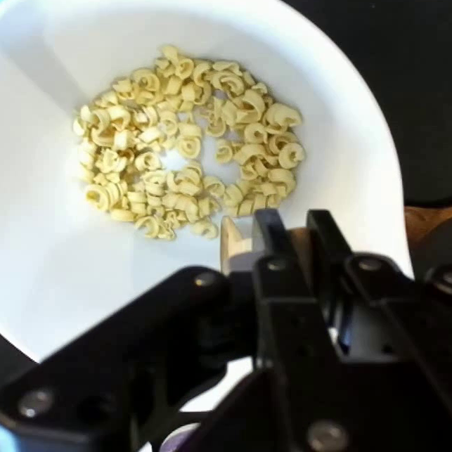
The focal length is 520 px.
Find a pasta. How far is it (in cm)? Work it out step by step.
Position in the image: (136, 122)
Edge pixels: (101, 210), (269, 91)
Apparent size = √((269 - 101)² + (210 - 91)²) = 206 px
True size ≈ 17.7 cm
Distance = focal length × true size / apparent size = 520 × 17.7 / 206 = 44.7 cm
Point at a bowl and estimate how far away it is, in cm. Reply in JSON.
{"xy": [74, 22], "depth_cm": 33.5}
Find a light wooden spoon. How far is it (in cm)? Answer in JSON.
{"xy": [424, 218], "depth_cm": 42.6}
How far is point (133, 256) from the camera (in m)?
0.445
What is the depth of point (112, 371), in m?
0.092
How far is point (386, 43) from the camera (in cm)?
40.8
